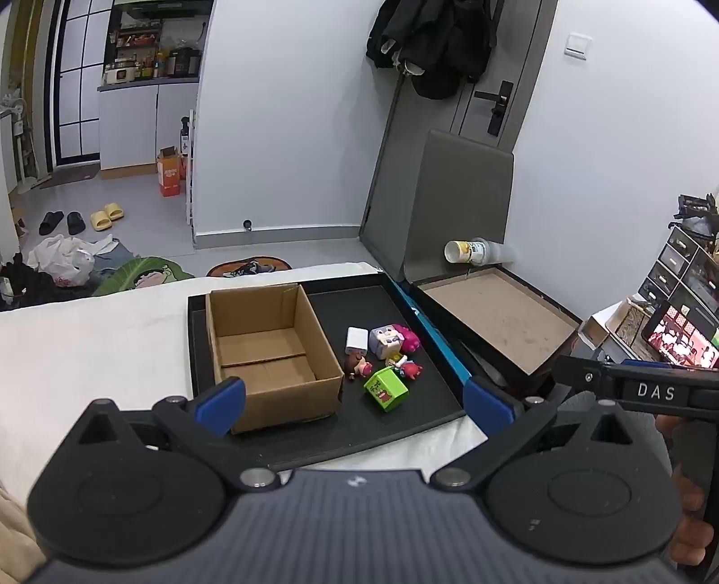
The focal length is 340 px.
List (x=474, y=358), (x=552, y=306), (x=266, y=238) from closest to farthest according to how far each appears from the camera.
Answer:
1. (x=474, y=358)
2. (x=552, y=306)
3. (x=266, y=238)

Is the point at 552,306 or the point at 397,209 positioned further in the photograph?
the point at 397,209

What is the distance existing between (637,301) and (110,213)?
2320 mm

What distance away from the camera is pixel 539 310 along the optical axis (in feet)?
2.919

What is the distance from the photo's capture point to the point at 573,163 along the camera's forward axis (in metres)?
0.780

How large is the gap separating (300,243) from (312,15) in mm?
1190

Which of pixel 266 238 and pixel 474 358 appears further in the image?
pixel 266 238

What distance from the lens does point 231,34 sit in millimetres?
988

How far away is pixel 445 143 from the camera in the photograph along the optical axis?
32.02 inches

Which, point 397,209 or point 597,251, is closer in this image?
point 597,251

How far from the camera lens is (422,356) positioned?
615 millimetres

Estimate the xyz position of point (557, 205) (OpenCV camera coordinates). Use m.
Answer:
(0.617, -0.295, 0.863)

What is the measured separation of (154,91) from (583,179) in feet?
8.717

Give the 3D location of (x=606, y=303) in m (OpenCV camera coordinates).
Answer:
(0.715, 0.007, 0.759)

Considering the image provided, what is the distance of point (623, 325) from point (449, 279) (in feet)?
1.708

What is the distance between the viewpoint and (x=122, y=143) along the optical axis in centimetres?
190.7

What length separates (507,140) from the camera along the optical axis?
97.1cm

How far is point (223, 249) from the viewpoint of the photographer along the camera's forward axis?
1587mm

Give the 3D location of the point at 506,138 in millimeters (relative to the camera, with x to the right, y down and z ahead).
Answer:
(520, -559, 970)

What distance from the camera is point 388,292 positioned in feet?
2.404

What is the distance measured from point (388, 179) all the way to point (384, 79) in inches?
20.97

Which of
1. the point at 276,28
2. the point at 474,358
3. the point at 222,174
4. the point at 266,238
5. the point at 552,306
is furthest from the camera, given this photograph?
the point at 266,238
